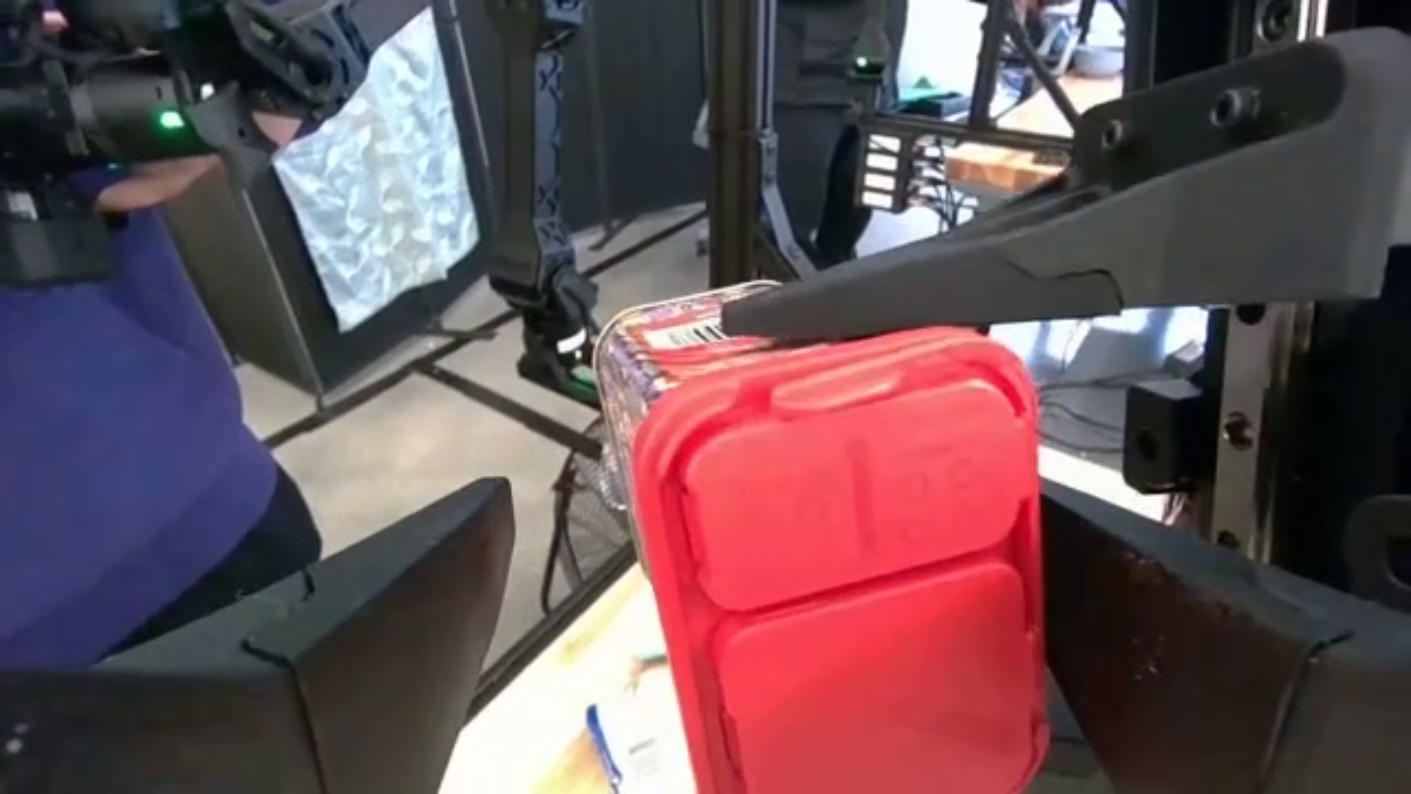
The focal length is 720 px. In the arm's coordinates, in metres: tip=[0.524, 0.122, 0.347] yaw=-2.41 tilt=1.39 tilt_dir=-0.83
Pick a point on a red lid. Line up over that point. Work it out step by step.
Red lid: at (849, 550)
Spot straight below the gripper: (771, 517)
Error right in the image ≈ 0.006 m
Error up in the image ≈ -0.027 m
Image right, in the arm's axes = (cos(yaw), sin(yaw)) = (cos(-2.41), sin(-2.41)) = (-0.744, -0.668)
Image up, in the arm's axes = (-sin(yaw), cos(yaw)) = (0.668, -0.744)
Move = error right * image right + error up * image up = 0.006 * (-0.744, -0.668) + (-0.027) * (0.668, -0.744) = (-0.022, 0.016) m
Goal = tip + move = (0.524, 0.122) + (-0.022, 0.016) = (0.502, 0.138) m
Distance to move = sqrt((-0.022)^2 + 0.016^2) = 0.027 m
Lined up already (within 0.02 m)? 0.027 >= 0.02, so no
